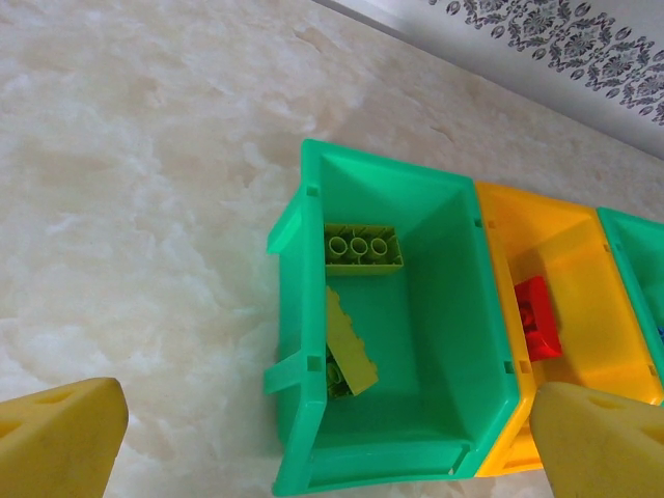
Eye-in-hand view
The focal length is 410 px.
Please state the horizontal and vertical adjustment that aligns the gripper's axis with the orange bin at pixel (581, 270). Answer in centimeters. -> 19 to the right, then 8 down
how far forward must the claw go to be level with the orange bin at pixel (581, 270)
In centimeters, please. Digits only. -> 20
